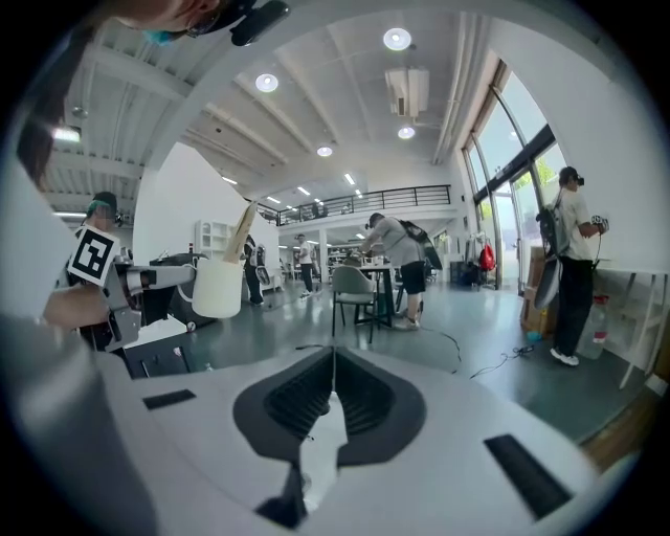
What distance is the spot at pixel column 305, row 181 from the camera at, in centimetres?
~685.3 cm
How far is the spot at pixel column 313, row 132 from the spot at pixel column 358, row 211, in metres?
~3.904 m
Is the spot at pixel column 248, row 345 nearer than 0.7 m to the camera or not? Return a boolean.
false
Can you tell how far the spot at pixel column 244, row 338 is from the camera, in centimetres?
~165.1 cm
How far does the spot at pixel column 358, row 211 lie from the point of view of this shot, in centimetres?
~610.7 cm
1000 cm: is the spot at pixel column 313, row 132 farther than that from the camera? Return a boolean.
false
